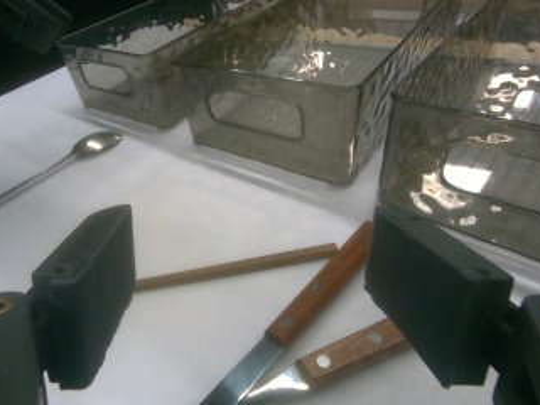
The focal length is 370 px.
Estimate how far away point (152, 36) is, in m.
0.492
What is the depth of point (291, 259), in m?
0.220
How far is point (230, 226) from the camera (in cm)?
25.2
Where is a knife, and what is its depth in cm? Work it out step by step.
Position in the image: (319, 280)
Opposite edges: (283, 310), (303, 328)
Size in the image = √((303 − 283)² + (328 − 310)²) = 27 px
Actual size ≈ 1.3 cm
Depth = focal length × actual size ÷ size in the image = 370 × 1.3 ÷ 27 = 17.8 cm
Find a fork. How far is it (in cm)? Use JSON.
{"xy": [356, 346], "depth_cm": 16.5}
